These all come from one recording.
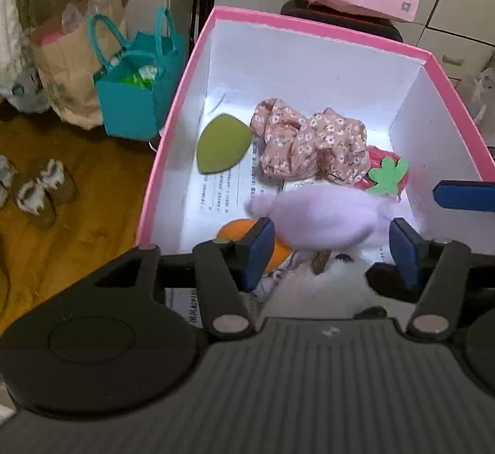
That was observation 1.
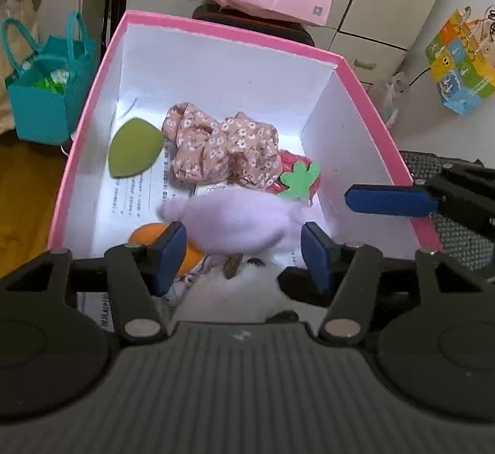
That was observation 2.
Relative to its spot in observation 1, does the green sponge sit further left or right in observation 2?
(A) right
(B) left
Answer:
B
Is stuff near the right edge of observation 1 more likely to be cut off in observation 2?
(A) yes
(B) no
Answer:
B
